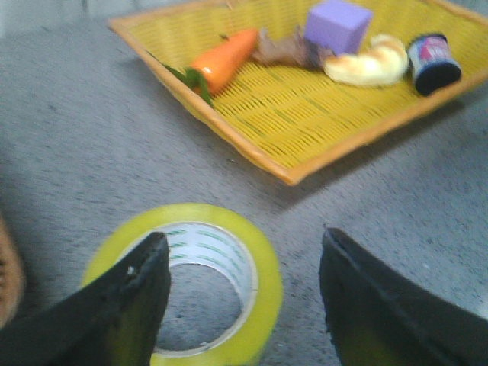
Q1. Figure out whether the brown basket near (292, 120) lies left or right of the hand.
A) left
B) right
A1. B

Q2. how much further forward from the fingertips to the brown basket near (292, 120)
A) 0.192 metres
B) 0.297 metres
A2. B

